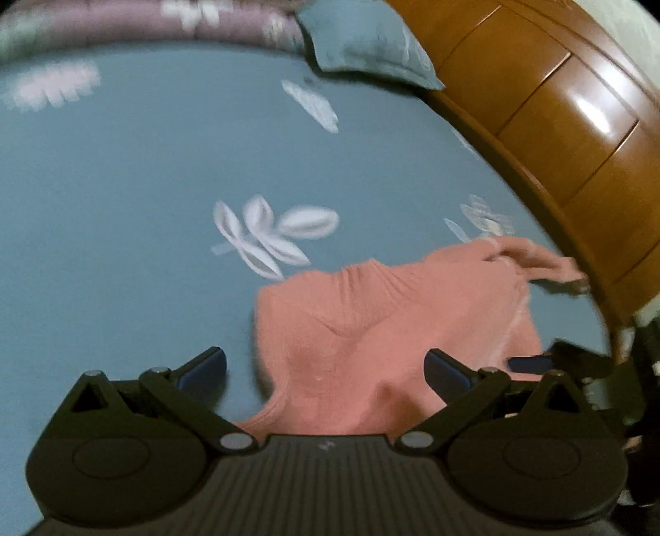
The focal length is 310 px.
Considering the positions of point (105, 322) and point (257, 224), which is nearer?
point (105, 322)

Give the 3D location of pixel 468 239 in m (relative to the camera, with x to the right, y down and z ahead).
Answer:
(0.193, -0.051, 0.385)

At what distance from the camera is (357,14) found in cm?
50.2

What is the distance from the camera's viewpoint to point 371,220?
304 millimetres

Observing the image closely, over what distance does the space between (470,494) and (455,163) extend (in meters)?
0.636

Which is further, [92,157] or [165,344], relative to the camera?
[92,157]

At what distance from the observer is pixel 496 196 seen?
578 millimetres

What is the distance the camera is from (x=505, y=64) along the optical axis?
0.582 metres

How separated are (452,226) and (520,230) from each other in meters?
0.275

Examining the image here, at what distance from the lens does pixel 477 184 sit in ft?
1.821

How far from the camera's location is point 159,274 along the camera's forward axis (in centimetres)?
17.5

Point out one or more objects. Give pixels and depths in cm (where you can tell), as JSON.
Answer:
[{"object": "glossy wooden headboard", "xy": [557, 124], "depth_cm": 54.9}, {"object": "blurred sweater", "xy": [371, 330]}]

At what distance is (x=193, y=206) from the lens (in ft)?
0.709

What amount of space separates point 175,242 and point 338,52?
0.542 metres

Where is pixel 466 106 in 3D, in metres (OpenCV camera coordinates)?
(0.398, -0.485, 0.711)

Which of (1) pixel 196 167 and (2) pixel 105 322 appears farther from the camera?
(1) pixel 196 167

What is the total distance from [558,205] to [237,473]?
34.28 inches

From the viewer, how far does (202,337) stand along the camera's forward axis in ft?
0.546
